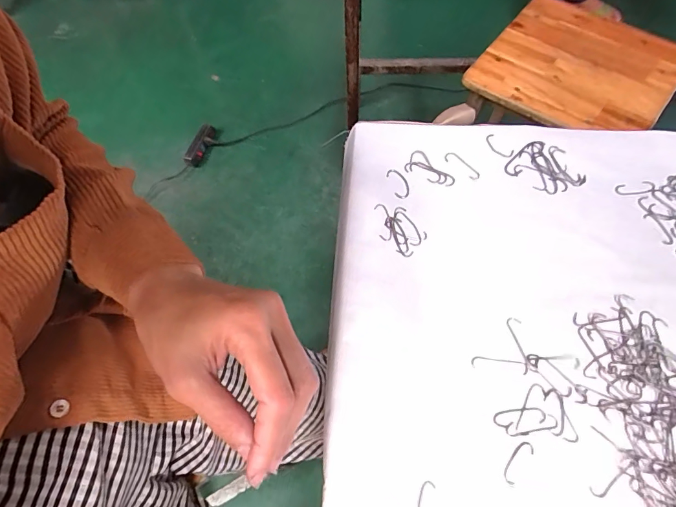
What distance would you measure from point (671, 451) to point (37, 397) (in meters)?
0.451

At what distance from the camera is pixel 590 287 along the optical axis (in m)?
0.355

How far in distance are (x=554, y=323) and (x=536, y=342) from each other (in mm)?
25

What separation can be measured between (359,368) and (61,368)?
0.725 ft

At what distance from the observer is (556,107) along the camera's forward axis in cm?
67.3

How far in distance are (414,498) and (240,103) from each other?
67.04 inches

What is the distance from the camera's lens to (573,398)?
314 millimetres

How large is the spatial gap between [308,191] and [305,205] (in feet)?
0.184

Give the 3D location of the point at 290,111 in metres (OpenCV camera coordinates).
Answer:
(-0.204, -0.605, 1.718)

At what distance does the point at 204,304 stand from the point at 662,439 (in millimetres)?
341

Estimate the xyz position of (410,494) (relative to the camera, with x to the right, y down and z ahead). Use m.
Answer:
(0.052, 0.174, 0.291)

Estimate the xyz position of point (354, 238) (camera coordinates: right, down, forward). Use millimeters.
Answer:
(15, -14, 381)

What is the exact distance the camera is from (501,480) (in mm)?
291

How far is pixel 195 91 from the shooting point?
178.4 cm

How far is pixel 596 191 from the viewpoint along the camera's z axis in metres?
0.401

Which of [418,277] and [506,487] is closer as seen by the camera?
[506,487]

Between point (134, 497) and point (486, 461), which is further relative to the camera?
point (134, 497)

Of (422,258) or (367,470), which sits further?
(422,258)

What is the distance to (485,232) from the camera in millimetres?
380

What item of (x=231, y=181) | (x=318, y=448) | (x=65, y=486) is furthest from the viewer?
(x=231, y=181)

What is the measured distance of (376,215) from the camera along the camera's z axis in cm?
39.3

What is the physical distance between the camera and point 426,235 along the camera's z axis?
0.382 meters

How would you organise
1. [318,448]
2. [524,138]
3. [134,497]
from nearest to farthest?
[134,497], [524,138], [318,448]
